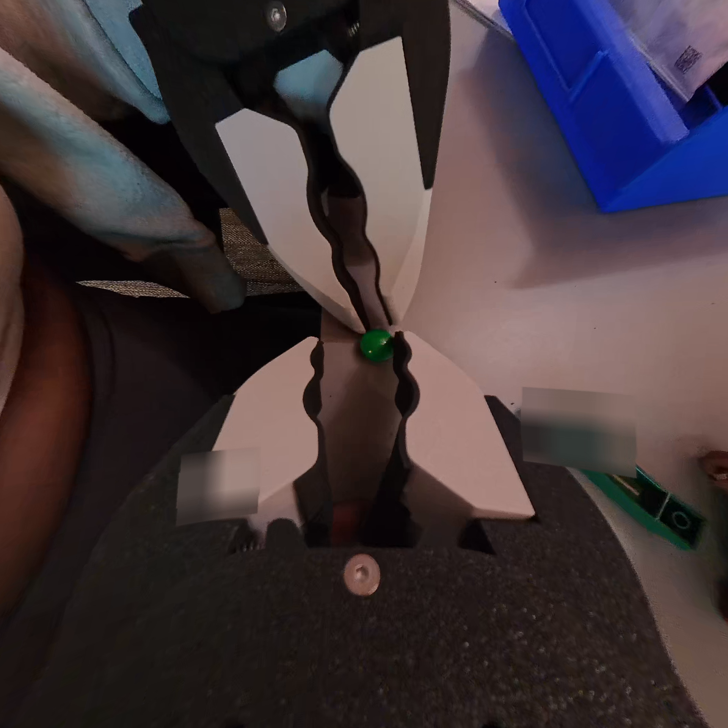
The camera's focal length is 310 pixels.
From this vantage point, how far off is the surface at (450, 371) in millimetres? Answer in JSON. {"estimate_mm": 103}
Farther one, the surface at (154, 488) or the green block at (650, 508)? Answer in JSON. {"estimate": "green block at (650, 508)"}
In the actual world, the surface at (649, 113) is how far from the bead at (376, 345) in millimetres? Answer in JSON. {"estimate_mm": 159}
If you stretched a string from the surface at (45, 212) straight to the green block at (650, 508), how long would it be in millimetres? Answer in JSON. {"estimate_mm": 366}
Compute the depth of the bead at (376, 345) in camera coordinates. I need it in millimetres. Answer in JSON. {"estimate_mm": 140}
